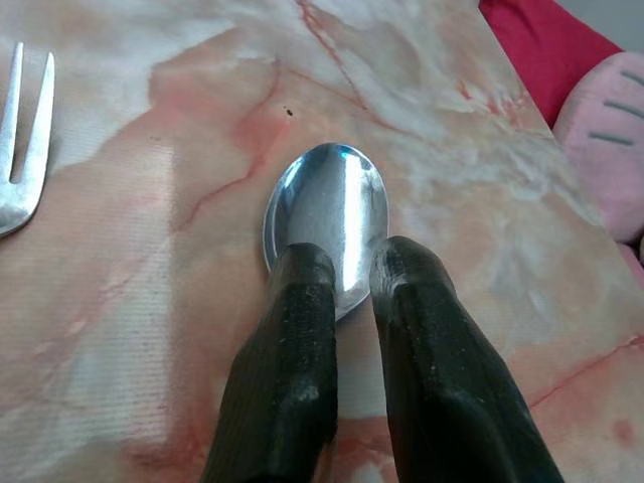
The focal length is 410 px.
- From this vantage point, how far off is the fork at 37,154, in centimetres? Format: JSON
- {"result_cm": 10.6}
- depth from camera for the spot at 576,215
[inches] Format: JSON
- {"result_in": 9.2}
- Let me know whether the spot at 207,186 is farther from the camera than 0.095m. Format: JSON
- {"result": true}
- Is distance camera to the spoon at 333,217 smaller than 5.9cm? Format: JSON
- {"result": false}
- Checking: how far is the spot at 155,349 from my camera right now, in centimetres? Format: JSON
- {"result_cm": 9.7}
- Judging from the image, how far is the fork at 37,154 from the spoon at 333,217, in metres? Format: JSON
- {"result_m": 0.084}
